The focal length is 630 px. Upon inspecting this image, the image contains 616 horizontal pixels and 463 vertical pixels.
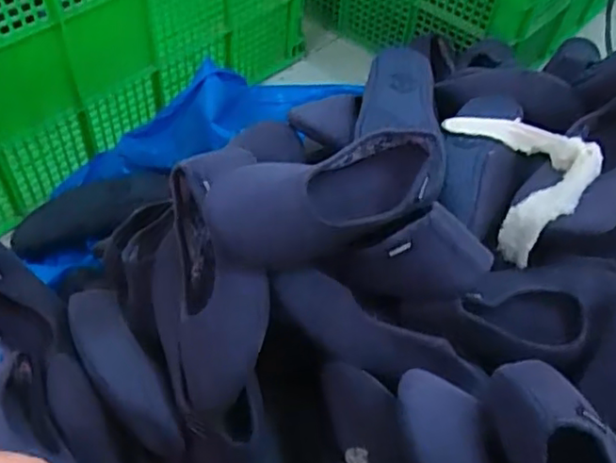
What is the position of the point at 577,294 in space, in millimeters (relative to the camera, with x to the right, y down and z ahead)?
(273, 64, 645)

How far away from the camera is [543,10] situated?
113.9 cm

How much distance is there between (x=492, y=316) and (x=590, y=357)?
102 mm

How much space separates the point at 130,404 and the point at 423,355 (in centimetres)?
27.5

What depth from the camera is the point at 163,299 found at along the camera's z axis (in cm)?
60.9

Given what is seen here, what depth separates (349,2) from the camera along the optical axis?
4.266 ft

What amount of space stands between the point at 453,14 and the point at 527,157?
54.1cm

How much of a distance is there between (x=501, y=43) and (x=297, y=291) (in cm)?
74.8

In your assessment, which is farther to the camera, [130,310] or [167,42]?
[167,42]

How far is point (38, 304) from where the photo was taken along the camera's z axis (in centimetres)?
75.0

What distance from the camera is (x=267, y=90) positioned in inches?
47.01

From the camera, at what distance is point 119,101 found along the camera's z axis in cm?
101.1

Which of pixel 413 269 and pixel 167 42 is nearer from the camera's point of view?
pixel 413 269

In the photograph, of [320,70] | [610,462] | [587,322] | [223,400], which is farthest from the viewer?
[320,70]

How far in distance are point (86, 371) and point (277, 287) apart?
21.8 cm

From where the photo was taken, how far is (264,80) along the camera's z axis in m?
1.246

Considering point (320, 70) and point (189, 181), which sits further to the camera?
point (320, 70)

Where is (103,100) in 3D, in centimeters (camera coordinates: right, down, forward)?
(-31.9, -20.4, 98.0)

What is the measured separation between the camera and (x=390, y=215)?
1.931ft

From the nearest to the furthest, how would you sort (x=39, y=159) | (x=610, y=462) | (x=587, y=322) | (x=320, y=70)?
(x=610, y=462) < (x=587, y=322) < (x=39, y=159) < (x=320, y=70)

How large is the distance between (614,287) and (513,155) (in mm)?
176

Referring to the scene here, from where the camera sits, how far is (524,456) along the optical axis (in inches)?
18.48

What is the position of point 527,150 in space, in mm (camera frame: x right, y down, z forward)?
(246, -91, 712)
